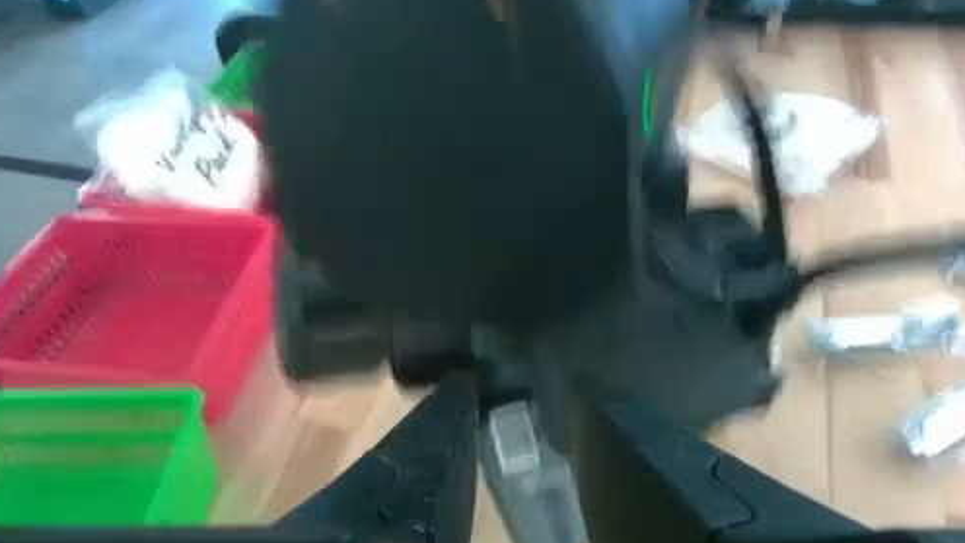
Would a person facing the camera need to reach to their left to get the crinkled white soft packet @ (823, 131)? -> yes
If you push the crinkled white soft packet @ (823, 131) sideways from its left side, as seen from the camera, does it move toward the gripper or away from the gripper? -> away from the gripper
